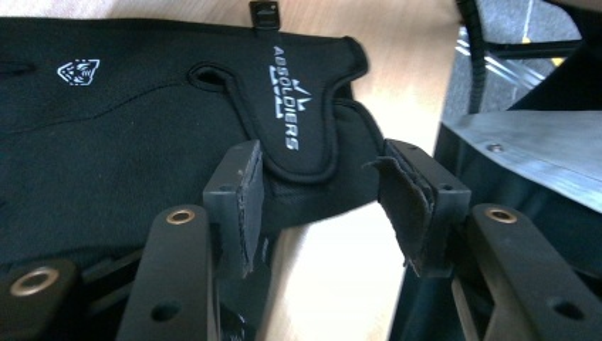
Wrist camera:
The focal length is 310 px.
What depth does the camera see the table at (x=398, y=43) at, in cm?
17.6
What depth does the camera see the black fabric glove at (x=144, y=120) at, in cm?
12.3
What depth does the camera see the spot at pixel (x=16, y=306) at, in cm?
4.9
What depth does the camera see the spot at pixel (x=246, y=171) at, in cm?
8.8
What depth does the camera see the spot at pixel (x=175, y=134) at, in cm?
11.8
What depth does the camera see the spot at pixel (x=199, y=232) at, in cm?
6.7
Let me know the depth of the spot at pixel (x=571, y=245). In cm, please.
18.1
